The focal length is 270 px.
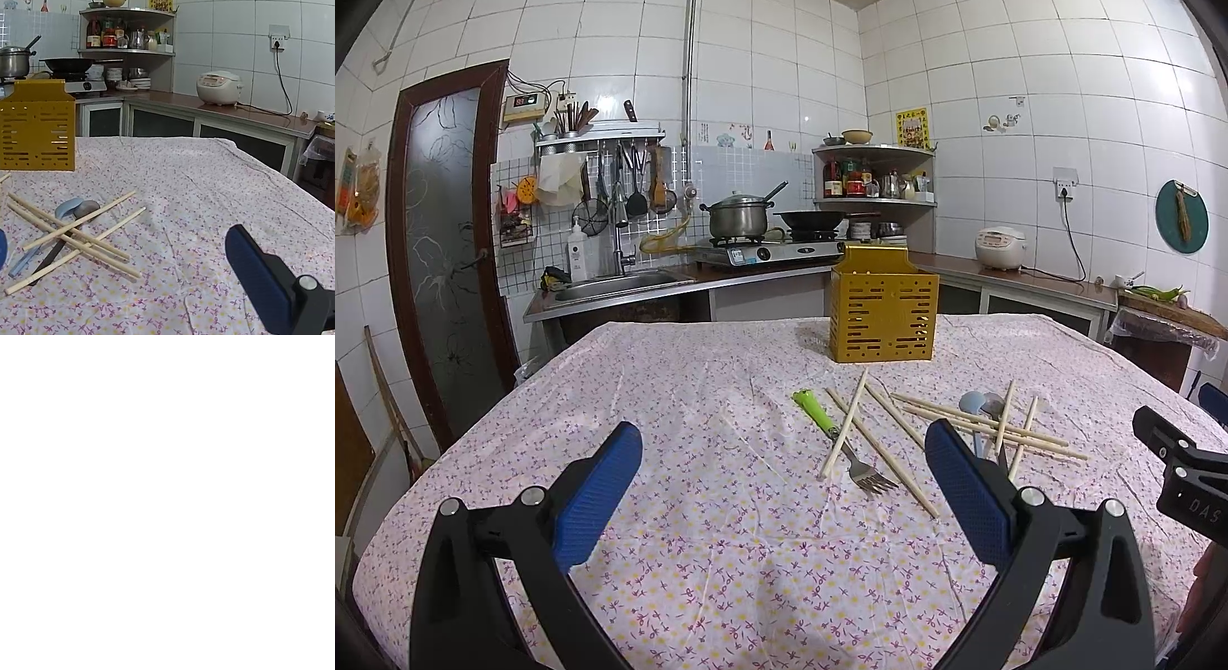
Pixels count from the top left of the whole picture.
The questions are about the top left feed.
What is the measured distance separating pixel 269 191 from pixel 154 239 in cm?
26.0

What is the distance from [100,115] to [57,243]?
1300 millimetres

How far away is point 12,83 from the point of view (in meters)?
1.17

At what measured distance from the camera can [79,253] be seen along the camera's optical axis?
10.36 inches

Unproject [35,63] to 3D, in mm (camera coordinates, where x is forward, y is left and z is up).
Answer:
(1567, 894, 727)

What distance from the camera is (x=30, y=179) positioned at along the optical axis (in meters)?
0.40

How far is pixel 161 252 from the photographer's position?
0.936 feet

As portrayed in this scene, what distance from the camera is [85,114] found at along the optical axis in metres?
1.39

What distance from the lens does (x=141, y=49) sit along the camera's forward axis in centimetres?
180.8

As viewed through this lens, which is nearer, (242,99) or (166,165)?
(166,165)

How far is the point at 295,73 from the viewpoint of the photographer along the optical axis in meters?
1.45

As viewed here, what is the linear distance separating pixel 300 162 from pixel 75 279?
3.555 feet

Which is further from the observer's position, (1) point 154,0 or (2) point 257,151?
(1) point 154,0

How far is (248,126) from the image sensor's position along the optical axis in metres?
1.16

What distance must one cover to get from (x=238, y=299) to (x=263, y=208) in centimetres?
20.5

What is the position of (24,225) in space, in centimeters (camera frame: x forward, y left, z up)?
(28.6, 17.2, -7.5)

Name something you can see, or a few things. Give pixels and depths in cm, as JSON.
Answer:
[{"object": "pink floral cloth", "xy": [199, 210], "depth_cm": 38.2}, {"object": "yellow slotted utensil holder", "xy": [35, 128], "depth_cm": 41.8}, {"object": "rice cooker", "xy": [219, 87], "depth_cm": 142.8}]

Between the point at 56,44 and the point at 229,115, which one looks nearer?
the point at 229,115
